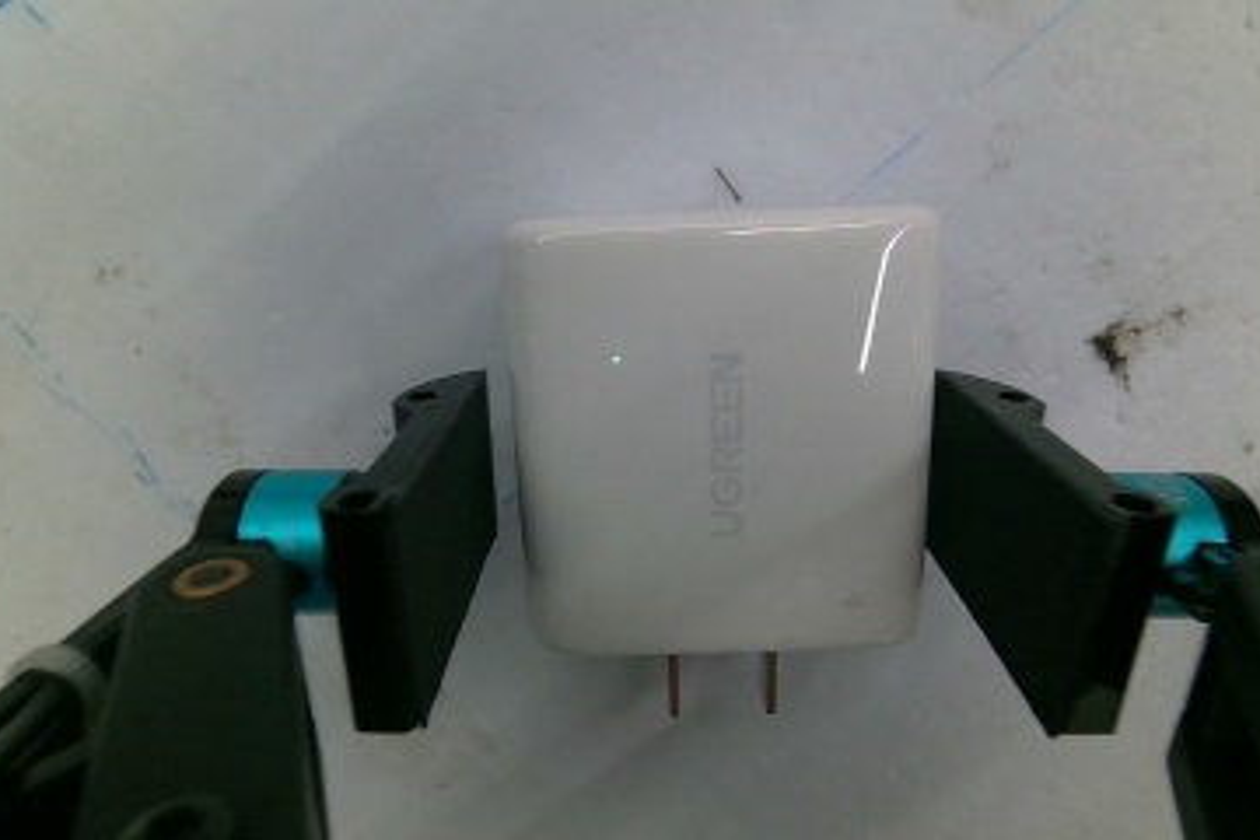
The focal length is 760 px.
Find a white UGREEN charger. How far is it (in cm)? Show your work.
Location: (719, 334)
Edge pixels: (720, 214), (735, 648)
Span in the image = √((735 - 720)² + (648 - 214)²) = 434 px
Physical span ≈ 4.8 cm
Depth = focal length × physical span / span in the image = 760 × 4.8 / 434 = 8.4 cm
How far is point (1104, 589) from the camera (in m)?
0.062
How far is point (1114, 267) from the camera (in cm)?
10.3
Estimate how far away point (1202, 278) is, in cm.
10.3
